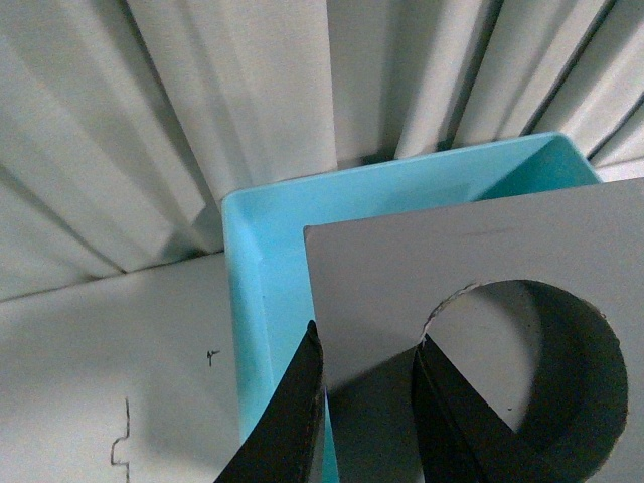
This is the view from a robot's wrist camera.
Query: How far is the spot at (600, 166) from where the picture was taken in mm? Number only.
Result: 471
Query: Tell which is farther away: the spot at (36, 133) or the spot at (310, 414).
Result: spot at (36, 133)
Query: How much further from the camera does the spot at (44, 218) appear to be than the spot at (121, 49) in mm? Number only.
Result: 103
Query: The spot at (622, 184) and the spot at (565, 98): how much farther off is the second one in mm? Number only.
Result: 254
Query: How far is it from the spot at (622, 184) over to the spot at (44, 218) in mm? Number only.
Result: 375
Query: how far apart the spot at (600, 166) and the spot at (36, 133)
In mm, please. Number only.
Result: 552
